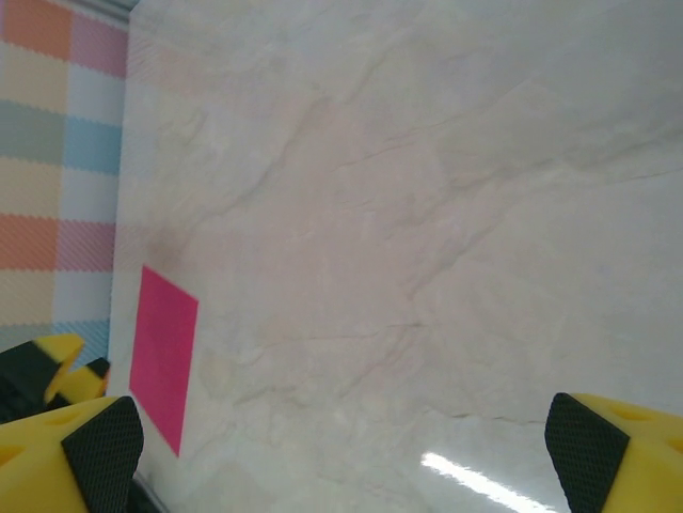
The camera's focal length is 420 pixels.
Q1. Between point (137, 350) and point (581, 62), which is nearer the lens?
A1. point (581, 62)

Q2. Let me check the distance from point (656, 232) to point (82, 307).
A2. 80.8cm

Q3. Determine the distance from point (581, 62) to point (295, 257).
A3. 22.6cm

